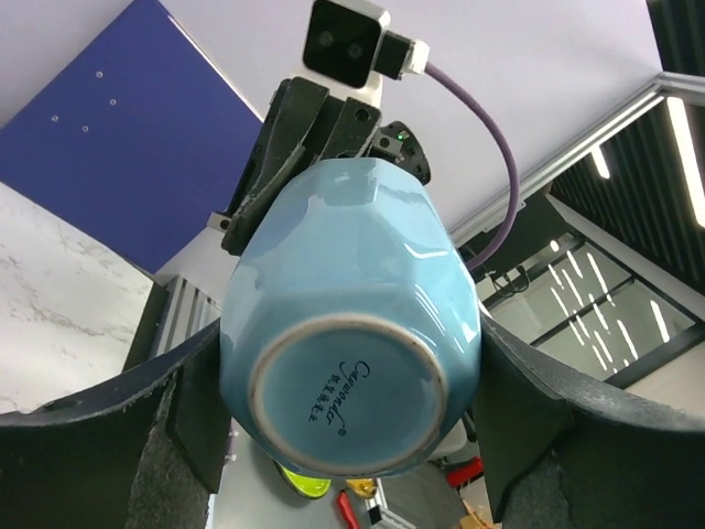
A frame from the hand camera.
The point at (101, 241) is less than 200 centimeters from camera, true?

yes

How far is the point at (204, 386) from where the picture was taken?

It's roughly 10.4 centimeters from the lens.

Looking at this photo, what's the depth of the point at (218, 119)?

62.8 centimeters from the camera.

How much is the distance from the point at (349, 392) to the point at (218, 119)?

I get 61.6 centimeters.

Camera-to-point at (190, 83) range?

The depth is 58.8 centimeters.

I need the actual distance from the point at (484, 201) to the point at (563, 327), not the on-screen one.

I'd say 389.1 centimeters.

